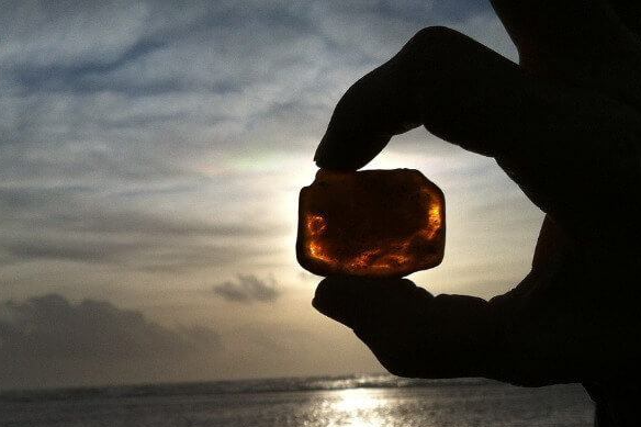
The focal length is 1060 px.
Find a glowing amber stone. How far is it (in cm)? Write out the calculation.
Location: (370, 223)
Opposite edges: (297, 227), (443, 220)
Apparent span = √((443 - 297)² + (227 - 220)²) = 146 px
Actual span ≈ 4.0 cm
Depth = focal length · actual span / apparent span = 1060 · 4.0 / 146 = 29.0 cm
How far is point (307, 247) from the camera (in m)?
0.295
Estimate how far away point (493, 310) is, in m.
0.227
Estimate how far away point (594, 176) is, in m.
0.200
